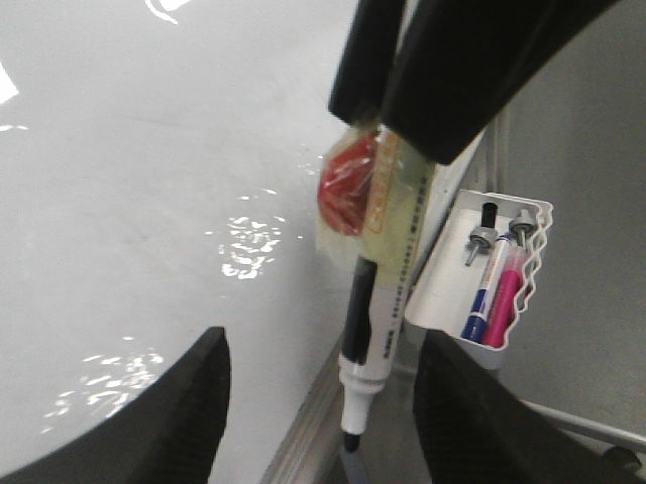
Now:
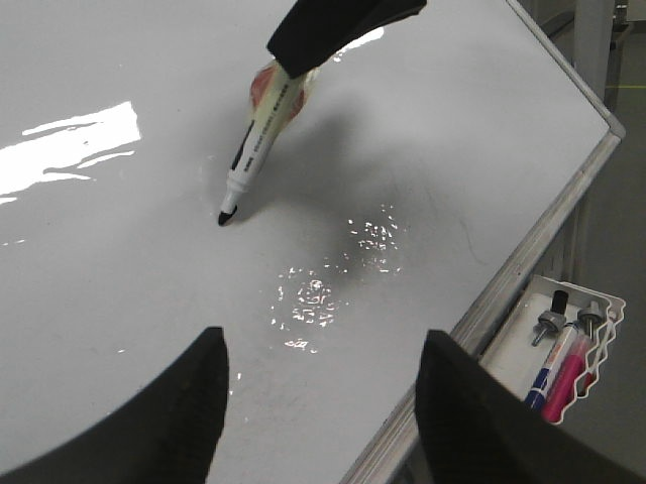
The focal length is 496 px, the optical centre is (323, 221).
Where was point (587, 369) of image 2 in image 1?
[525, 283]
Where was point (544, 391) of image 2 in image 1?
[484, 315]
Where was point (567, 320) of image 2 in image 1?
[499, 233]
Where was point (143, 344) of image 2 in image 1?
out of view
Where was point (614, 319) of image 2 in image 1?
[543, 224]
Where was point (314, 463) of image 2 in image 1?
out of view
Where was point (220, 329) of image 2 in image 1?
on the gripper
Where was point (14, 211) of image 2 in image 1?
out of view
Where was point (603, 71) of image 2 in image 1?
out of view
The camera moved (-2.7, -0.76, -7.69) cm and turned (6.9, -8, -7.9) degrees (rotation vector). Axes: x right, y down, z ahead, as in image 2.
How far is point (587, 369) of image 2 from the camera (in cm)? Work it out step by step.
Match in image 1: (525, 283)
Lens distortion: small
Without the rotation = (525, 283) rotated by (-6.9, 8, 7.9) degrees = (602, 387)
Parallax in y = 387 − 369 = 18 px
Pixels from centre = 387 − 221 = 166 px
Depth = (focal length × move down − pixels from centre × move ahead) ÷ parallax = (496 × (-0.76) − 166 × (-7.69)) ÷ 18 = (-376.96 − (-1276.54)) ÷ 18 = 899.58 ÷ 18 = 50.0 cm
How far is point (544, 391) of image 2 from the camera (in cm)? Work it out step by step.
Match in image 1: (484, 315)
Lens distortion: small
Without the rotation = (484, 315) rotated by (-6.9, 8, 7.9) degrees = (551, 415)
Parallax in y = 415 − 391 = 24 px
Pixels from centre = 415 − 221 = 194 px
Depth = (focal length × move down − pixels from centre × move ahead) ÷ parallax = (496 × (-0.76) − 194 × (-7.69)) ÷ 24 = (-376.96 − (-1491.86)) ÷ 24 = 1114.9 ÷ 24 = 46.5 cm
